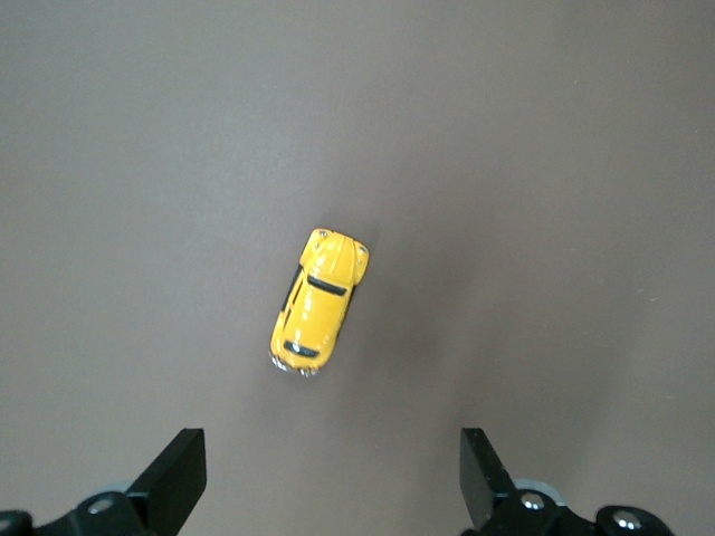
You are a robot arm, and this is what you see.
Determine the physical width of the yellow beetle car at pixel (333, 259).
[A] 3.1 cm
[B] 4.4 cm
B
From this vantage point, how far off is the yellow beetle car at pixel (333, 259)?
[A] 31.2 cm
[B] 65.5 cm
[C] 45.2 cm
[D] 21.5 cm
A
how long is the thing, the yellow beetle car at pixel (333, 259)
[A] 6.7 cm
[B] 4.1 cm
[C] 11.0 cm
C
